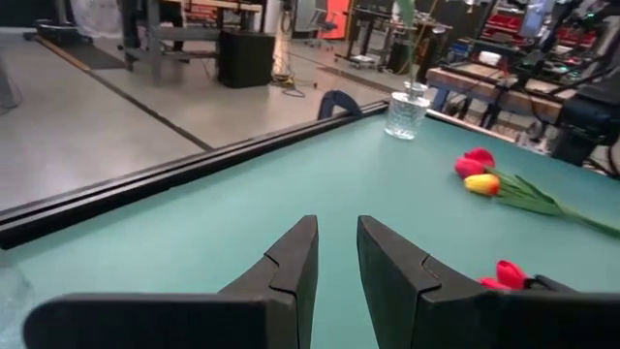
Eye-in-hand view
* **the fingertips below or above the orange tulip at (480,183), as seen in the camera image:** below
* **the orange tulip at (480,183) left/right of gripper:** right
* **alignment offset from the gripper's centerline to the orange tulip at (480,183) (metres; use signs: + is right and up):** [0.234, -0.108]
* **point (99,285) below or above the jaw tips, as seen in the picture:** below
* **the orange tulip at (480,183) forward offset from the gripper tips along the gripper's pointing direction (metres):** 0.327
